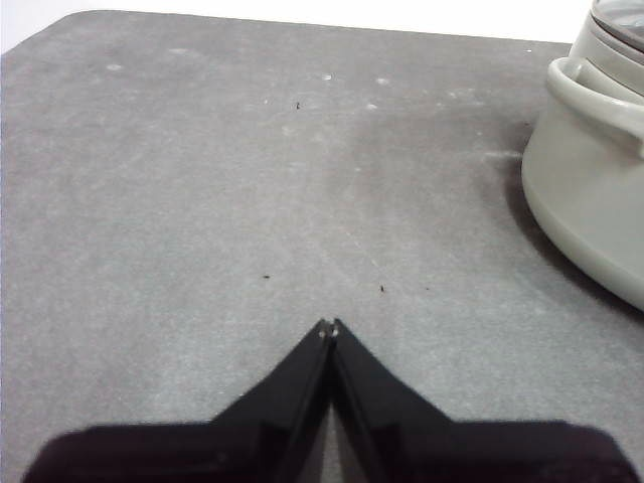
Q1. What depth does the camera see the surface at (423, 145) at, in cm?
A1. Roughly 41.8 cm

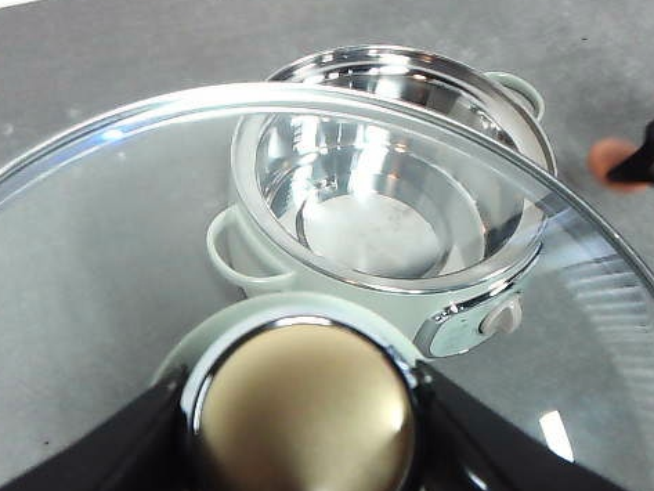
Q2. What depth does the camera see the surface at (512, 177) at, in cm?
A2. Roughly 18.8 cm

